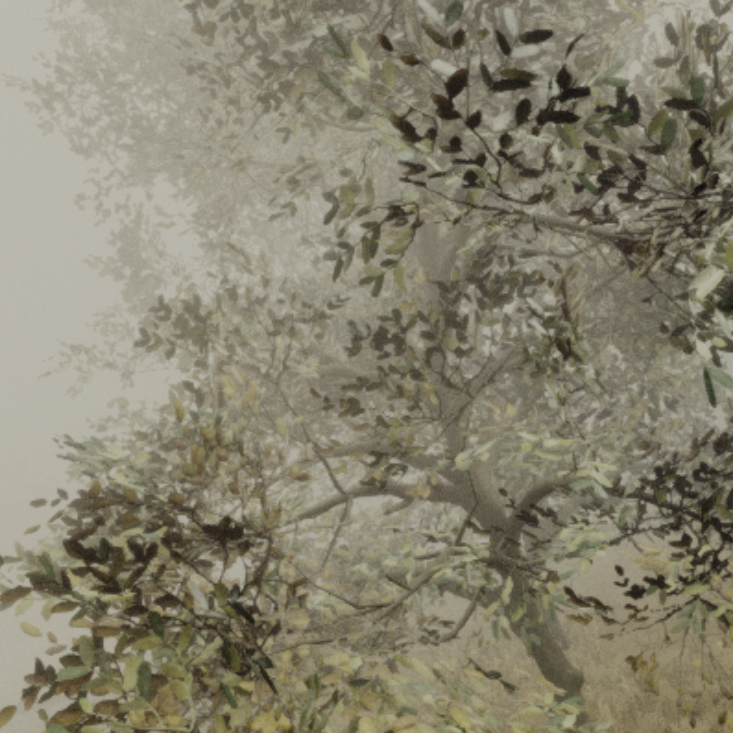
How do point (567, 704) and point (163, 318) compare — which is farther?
point (163, 318)

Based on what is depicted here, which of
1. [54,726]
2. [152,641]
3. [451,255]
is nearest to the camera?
[54,726]

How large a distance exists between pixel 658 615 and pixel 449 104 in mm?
14123

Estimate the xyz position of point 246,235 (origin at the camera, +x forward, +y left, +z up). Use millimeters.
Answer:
(13579, 2779, 3136)

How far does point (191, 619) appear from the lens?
14.7ft

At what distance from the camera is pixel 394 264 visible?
3.66 m

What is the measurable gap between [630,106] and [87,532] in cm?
403

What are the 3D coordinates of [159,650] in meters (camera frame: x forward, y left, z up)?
(3.75, 1.19, -1.61)

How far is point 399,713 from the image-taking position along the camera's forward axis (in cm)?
422

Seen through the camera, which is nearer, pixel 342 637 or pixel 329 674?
pixel 329 674

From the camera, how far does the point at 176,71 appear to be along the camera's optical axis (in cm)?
920

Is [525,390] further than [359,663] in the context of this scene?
Yes

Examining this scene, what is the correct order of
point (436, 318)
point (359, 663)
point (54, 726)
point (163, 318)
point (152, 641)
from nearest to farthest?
point (54, 726) → point (152, 641) → point (359, 663) → point (436, 318) → point (163, 318)

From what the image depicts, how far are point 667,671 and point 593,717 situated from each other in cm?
198

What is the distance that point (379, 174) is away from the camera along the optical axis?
11178 mm

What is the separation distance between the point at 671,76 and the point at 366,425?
4.04 m

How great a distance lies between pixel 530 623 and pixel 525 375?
406 centimetres

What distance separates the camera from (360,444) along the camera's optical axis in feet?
28.8

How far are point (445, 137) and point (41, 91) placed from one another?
256 inches

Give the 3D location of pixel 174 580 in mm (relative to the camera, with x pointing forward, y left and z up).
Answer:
(4491, 1347, -1466)

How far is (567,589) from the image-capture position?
4.68 metres

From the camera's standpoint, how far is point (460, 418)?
18.6 feet
